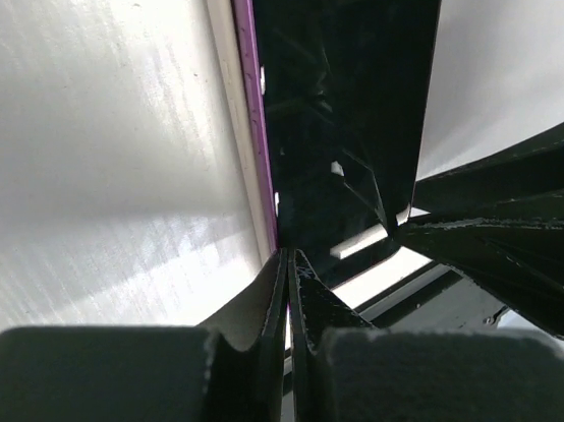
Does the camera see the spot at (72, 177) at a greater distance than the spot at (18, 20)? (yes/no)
Yes.
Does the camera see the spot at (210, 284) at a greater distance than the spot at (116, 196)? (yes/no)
Yes.
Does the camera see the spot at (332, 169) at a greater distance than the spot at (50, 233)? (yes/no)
Yes.
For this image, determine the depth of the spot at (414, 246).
178 mm.
